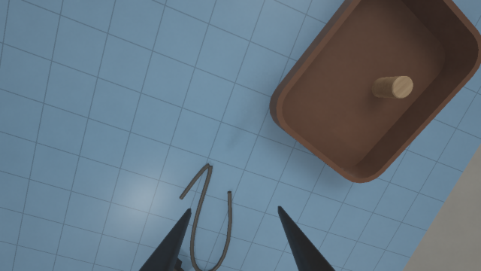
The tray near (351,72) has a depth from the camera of 21 centimetres.
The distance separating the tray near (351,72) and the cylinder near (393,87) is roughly 4 centimetres.
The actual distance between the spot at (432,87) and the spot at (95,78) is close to 34 centimetres.
